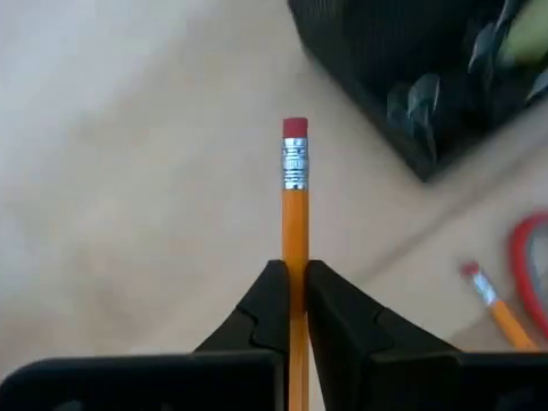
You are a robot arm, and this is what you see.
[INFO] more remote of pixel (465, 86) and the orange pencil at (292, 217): pixel (465, 86)
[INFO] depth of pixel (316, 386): 19 centimeters
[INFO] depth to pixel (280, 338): 6 centimeters
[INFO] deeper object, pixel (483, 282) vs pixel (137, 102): pixel (137, 102)
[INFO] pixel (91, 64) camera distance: 25 centimeters
